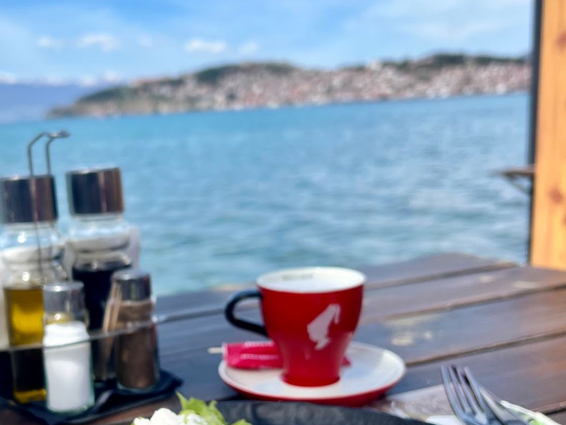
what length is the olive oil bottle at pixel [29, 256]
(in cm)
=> 16.1 centimeters
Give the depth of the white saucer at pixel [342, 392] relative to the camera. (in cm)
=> 60.3 centimeters
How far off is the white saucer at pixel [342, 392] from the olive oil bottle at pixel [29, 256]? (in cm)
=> 24.3 centimeters
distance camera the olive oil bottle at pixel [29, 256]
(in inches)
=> 26.2 inches
